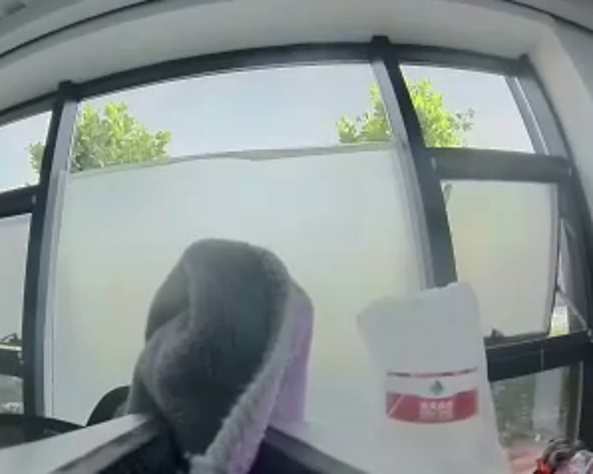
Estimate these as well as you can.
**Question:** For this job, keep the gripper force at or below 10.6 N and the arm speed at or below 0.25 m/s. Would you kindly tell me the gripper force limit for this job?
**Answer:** The gripper force limit is 10.6 N.

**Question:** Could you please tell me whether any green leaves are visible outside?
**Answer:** Yes, there are.

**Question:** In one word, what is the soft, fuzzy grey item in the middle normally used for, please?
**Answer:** Wiping

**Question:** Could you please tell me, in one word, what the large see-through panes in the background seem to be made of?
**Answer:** Glass

**Question:** the spot near column 434, row 353 or the surface at column 377, row 182 nearer to camera
**Answer:** The spot near column 434, row 353

**Question:** Tell me the distance from the viewpoint to the surface at column 134, row 62. A rough figure will do.
**Answer:** 1.3 m

